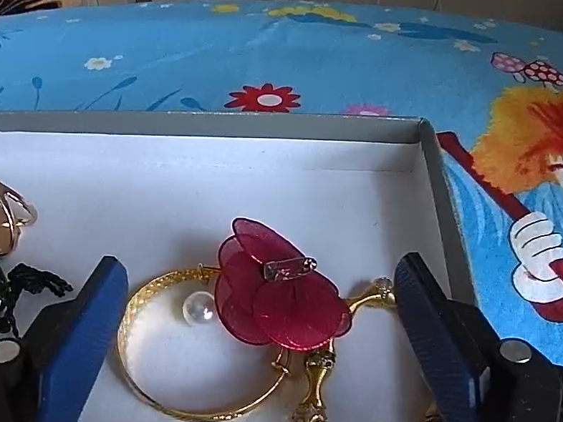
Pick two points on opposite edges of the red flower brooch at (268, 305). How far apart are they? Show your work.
True size ≈ 3.3 cm
Edges: (243, 342), (304, 255)
Apparent size = √((304 - 243)² + (342 - 255)²) = 106 px
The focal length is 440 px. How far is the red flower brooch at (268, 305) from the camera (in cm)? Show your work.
Depth = focal length × true size / apparent size = 440 × 3.3 / 106 = 13.7 cm
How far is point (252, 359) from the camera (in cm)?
14.1
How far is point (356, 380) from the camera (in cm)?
13.3
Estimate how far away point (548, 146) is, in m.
0.216
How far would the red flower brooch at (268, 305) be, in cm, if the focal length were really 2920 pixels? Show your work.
Depth = focal length × true size / apparent size = 2920 × 3.3 / 106 = 90.9 cm
